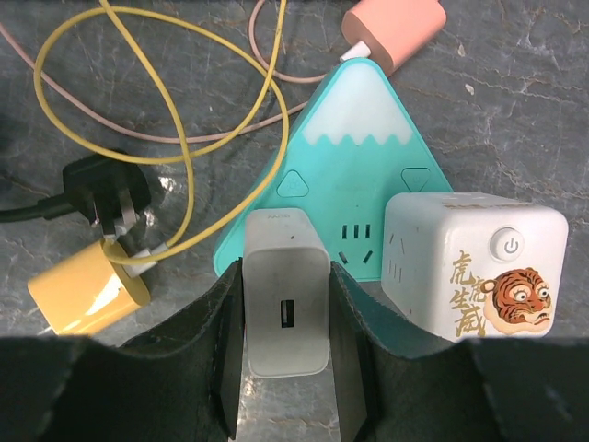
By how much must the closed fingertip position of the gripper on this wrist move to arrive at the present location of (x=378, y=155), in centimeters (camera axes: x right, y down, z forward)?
(4.5, -5.4, 3.4)

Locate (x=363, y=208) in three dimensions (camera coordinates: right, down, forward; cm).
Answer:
(3.6, -0.7, 18.7)

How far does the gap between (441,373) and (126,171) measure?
0.573 feet

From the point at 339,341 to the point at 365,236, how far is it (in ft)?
0.294

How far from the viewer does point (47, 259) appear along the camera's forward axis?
0.673 ft

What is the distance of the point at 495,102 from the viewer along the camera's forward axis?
0.777 feet

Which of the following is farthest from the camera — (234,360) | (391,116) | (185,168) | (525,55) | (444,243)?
(525,55)

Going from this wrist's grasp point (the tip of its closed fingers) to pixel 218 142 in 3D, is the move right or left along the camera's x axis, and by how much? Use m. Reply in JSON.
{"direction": "left", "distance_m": 0.040}

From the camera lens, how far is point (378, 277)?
195 mm

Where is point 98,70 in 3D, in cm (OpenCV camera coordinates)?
(-11.4, -8.8, 20.8)

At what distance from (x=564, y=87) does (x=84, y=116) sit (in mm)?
310

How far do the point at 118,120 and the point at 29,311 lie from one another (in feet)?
0.398

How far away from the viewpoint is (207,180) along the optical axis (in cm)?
21.5

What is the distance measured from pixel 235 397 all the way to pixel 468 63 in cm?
24.2

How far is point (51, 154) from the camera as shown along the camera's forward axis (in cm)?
20.5

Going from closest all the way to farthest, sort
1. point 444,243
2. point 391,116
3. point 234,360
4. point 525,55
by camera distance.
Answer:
1. point 234,360
2. point 444,243
3. point 391,116
4. point 525,55

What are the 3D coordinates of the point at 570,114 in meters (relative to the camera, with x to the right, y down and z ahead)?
(0.189, -0.073, 0.243)

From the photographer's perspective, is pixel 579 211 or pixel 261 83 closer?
pixel 261 83

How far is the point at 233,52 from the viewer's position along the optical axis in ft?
0.711

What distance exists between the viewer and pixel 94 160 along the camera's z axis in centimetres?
17.8

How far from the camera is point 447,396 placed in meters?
0.044

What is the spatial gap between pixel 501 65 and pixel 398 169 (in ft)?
0.412

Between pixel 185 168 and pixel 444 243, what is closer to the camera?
pixel 444 243

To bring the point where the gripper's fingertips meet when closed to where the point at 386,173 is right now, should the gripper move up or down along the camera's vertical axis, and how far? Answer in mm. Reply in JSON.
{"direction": "up", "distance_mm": 45}

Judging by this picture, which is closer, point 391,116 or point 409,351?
point 409,351

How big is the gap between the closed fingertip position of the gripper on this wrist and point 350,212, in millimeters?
55

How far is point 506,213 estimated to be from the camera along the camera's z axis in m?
0.138
